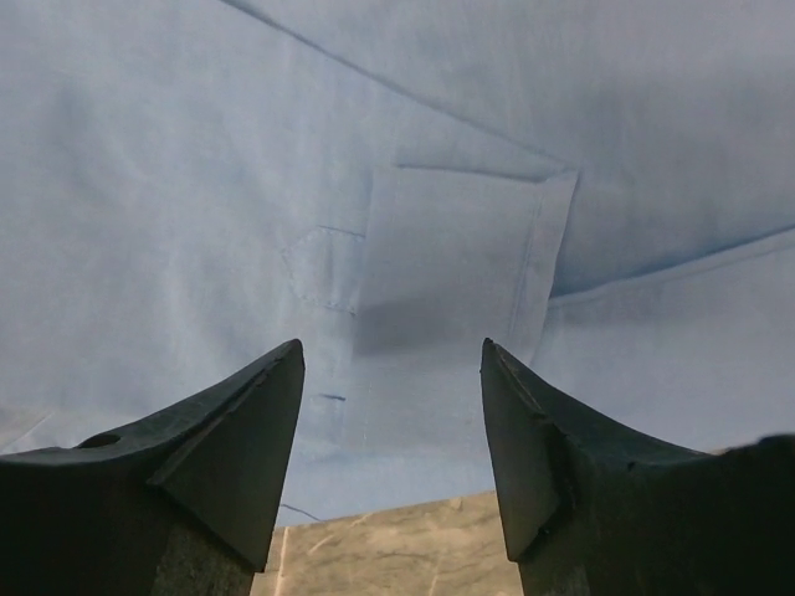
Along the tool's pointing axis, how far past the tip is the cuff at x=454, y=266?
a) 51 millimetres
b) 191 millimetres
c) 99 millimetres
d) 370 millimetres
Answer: a) 51 millimetres
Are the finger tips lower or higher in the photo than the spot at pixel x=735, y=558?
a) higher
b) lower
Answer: a) higher
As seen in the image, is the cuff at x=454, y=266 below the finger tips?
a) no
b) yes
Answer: a) no
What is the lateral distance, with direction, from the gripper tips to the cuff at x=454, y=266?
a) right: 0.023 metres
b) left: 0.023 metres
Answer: a) right: 0.023 metres
